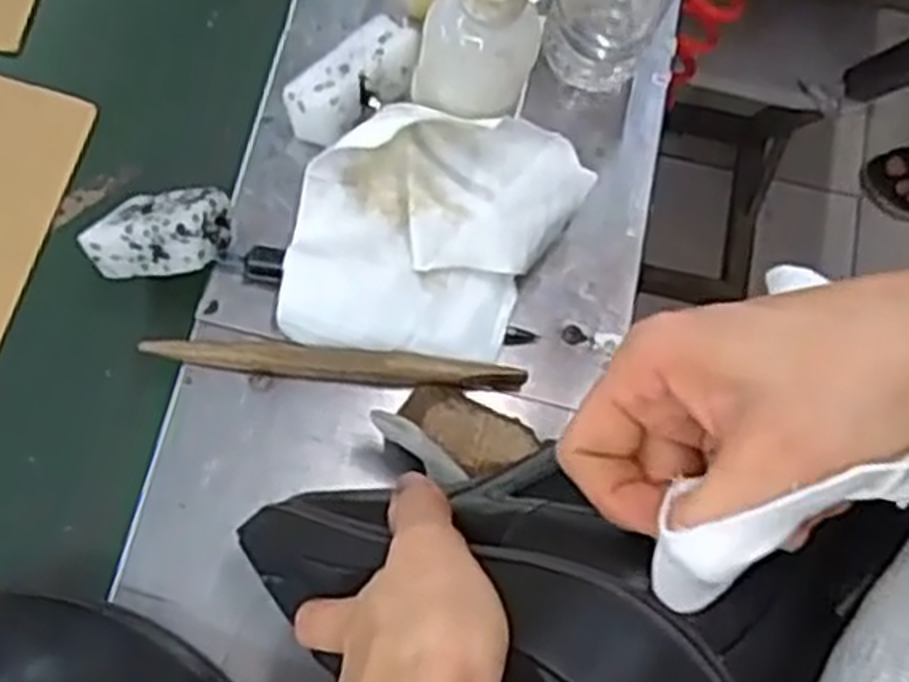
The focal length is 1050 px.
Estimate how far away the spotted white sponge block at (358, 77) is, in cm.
57.8
